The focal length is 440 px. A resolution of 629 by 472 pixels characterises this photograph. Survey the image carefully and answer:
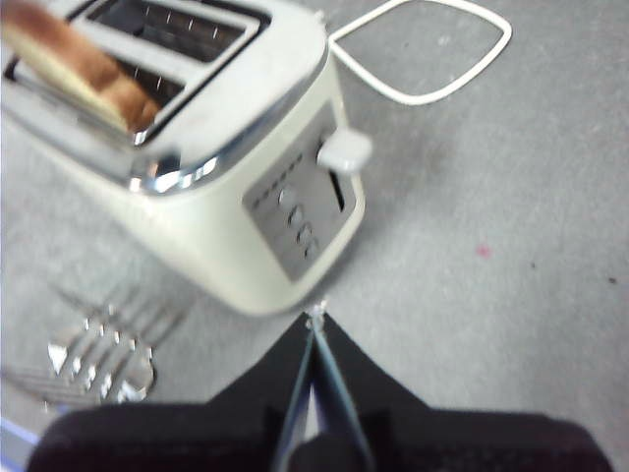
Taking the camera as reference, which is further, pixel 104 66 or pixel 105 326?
pixel 105 326

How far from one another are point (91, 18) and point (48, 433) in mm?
349

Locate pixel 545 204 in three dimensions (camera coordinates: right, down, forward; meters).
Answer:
(0.183, -0.025, 0.365)

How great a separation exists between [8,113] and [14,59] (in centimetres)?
5.5

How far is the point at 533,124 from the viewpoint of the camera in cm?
41.0

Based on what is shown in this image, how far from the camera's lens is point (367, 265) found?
370 millimetres

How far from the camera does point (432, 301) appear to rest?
0.34 meters

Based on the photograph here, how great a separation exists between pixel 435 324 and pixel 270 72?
0.697ft

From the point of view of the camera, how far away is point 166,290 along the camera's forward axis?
400mm

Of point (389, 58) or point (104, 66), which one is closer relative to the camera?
point (104, 66)

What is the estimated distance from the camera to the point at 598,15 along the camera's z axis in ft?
1.53

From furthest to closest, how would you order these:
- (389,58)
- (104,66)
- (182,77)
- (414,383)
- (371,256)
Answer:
(389,58), (371,256), (414,383), (182,77), (104,66)

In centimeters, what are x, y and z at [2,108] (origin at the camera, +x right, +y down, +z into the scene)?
(-20.2, -8.0, 27.9)

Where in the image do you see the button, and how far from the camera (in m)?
(344,150), 0.258 m

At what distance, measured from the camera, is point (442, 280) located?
34.9cm

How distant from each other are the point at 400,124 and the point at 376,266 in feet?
0.53

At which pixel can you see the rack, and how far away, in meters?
[97, 349], 0.383 meters

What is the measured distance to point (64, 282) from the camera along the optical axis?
0.43 meters

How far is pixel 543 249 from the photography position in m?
0.34
